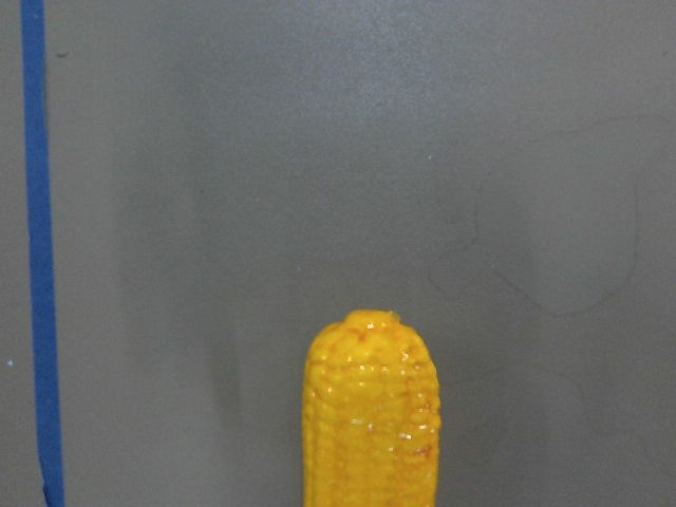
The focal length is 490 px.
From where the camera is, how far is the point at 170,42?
0.202 metres

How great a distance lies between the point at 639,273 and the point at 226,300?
16.3 cm

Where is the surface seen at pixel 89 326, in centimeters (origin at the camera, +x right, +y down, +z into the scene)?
(-10.2, 3.1, 19.9)

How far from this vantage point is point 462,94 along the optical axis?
196 mm

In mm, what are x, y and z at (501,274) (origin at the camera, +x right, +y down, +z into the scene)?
(64, 9, 192)

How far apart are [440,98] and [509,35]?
1.49 inches

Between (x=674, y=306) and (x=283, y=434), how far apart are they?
0.161 metres

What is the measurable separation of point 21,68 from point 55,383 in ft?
0.436

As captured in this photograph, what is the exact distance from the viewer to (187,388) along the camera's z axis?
0.642ft

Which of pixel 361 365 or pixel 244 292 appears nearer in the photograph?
pixel 361 365

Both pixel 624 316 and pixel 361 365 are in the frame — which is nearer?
pixel 361 365

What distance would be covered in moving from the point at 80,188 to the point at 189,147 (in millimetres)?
48

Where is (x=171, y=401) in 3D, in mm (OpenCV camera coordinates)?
(-67, 60, 196)

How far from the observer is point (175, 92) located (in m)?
0.201

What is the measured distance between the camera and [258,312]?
196mm

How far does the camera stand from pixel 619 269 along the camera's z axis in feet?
0.624

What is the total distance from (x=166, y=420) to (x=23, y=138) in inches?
5.17

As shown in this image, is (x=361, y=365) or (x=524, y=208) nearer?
(x=361, y=365)

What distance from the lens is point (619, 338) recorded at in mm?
189

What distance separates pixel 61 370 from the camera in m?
0.198

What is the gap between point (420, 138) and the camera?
196 mm
